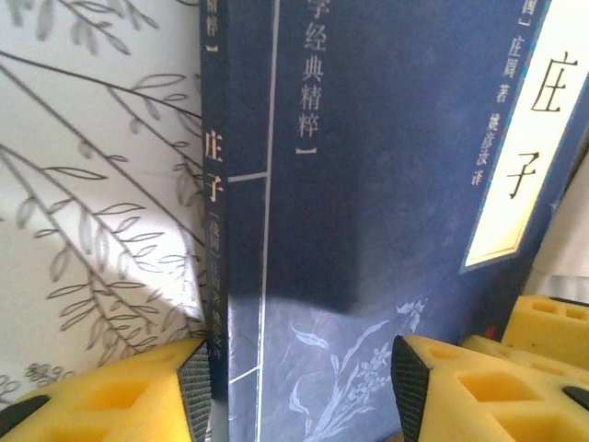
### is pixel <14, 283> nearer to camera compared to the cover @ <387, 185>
yes

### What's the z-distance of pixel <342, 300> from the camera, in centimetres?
9.5 centimetres

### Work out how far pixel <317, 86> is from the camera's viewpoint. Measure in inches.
2.6 inches

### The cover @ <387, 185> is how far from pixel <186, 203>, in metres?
0.047 metres

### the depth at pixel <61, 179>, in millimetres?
63 millimetres

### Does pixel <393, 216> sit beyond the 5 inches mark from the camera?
no

